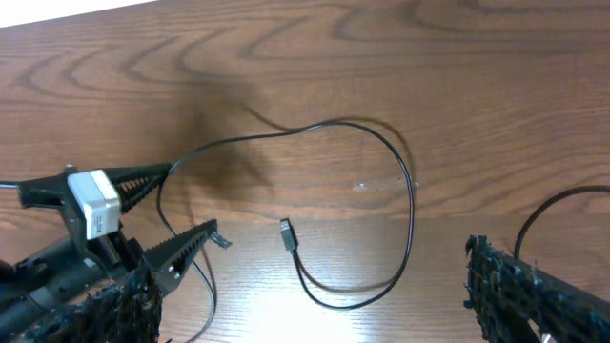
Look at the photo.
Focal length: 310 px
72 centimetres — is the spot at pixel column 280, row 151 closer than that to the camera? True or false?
True
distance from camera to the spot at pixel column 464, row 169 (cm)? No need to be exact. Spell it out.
Thirty-nine centimetres
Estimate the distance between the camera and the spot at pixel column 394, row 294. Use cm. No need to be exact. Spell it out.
Forty centimetres
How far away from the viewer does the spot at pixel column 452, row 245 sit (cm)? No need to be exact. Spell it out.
Thirty-nine centimetres
